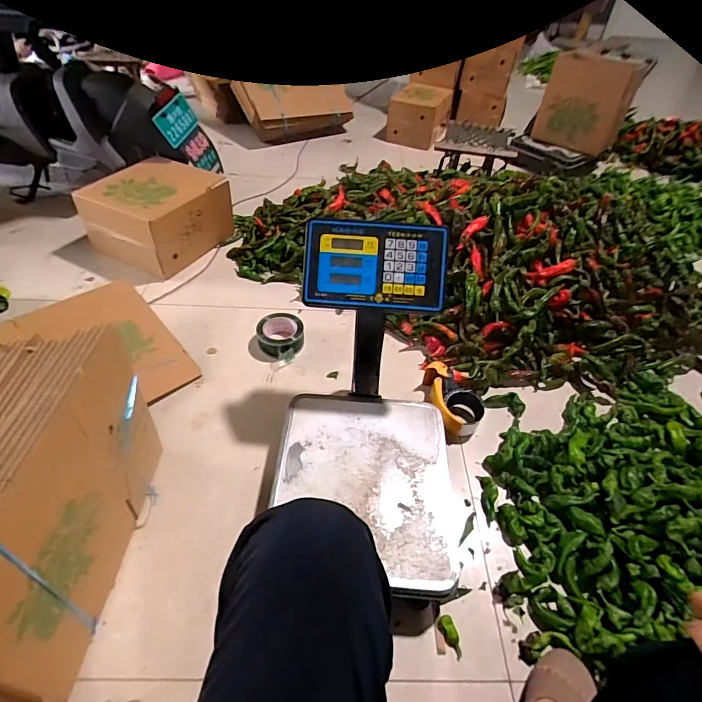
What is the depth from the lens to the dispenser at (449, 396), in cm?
96.4
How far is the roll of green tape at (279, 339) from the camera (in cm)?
106.6
